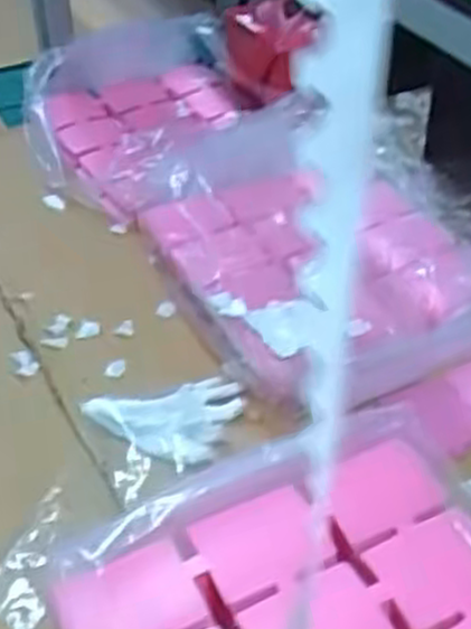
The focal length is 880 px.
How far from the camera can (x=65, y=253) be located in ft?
3.754

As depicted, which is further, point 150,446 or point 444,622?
point 150,446

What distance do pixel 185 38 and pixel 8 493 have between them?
2.776 ft

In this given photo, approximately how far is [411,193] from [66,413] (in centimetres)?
52.3

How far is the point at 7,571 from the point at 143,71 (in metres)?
0.911

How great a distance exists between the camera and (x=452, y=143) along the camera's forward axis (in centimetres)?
124.1

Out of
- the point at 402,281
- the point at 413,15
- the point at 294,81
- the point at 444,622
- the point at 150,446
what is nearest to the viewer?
the point at 294,81

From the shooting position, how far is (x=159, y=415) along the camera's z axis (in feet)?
2.874

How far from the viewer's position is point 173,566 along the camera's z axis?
0.636 metres

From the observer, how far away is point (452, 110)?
1285 millimetres

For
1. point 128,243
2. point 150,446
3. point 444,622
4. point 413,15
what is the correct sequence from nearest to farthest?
point 413,15
point 444,622
point 150,446
point 128,243

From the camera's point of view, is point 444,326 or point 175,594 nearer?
point 175,594

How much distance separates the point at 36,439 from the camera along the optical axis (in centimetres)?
88.7

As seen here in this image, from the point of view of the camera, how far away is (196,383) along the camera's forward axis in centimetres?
90.5

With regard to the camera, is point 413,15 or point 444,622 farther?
point 444,622

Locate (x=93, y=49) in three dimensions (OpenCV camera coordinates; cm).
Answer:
(-22.0, -41.3, 139.2)

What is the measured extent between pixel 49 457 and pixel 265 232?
0.352 metres

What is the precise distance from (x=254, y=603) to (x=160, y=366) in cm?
36.6

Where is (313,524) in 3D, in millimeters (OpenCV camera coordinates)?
(59, 156, 659)

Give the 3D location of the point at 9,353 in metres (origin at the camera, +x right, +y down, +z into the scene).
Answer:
(-0.240, 0.041, 0.966)

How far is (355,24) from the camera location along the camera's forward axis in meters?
0.217

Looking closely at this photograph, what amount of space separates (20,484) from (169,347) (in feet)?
0.704

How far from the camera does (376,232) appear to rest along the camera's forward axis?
3.483ft
